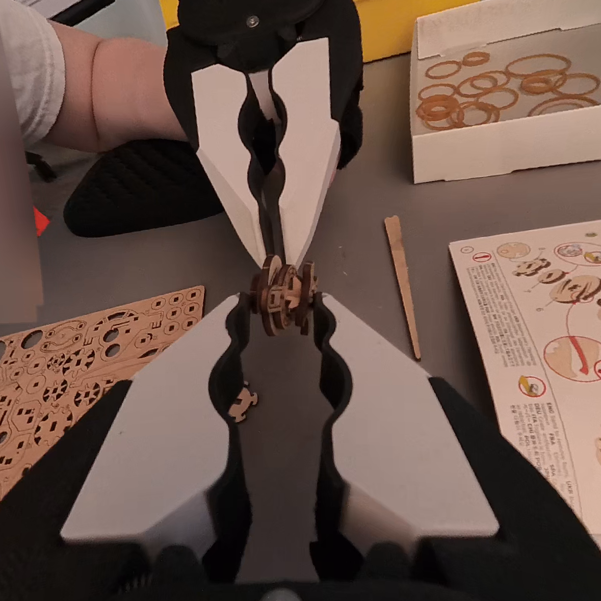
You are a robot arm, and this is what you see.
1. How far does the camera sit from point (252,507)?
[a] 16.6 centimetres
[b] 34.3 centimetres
a
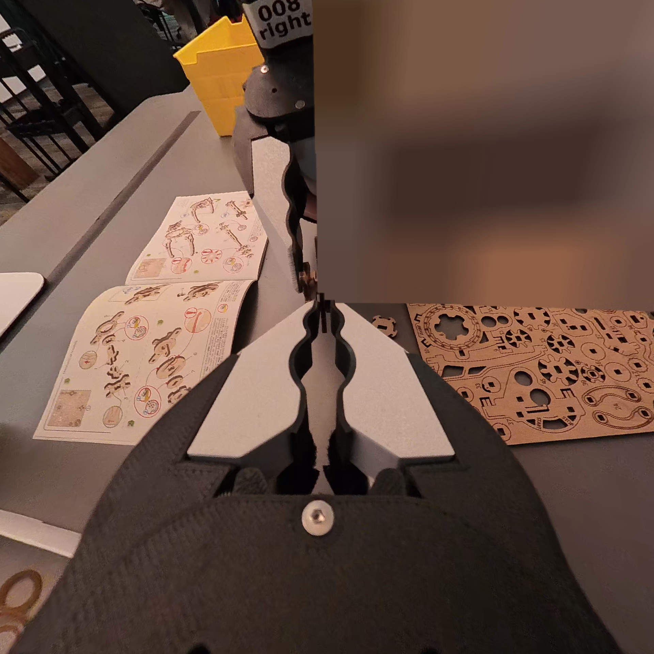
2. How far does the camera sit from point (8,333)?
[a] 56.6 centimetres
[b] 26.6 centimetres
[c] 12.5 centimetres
b
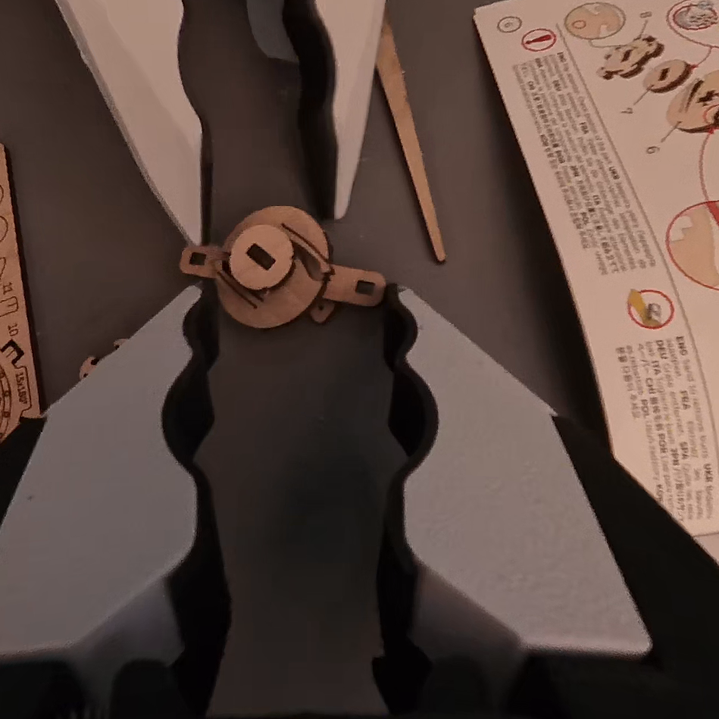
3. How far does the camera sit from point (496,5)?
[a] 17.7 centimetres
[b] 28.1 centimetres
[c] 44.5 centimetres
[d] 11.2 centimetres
a
